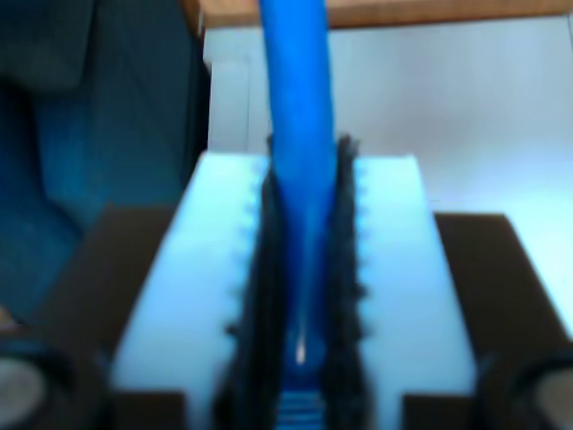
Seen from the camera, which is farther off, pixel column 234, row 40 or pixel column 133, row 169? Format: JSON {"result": "pixel column 234, row 40"}
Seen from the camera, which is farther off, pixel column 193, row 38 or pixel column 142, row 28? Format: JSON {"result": "pixel column 193, row 38"}
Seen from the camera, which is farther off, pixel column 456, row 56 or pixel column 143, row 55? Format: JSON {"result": "pixel column 456, row 56"}
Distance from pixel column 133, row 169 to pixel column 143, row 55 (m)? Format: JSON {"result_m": 0.25}
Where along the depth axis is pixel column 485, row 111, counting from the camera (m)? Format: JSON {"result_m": 1.86}
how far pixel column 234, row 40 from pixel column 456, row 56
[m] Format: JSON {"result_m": 0.57}
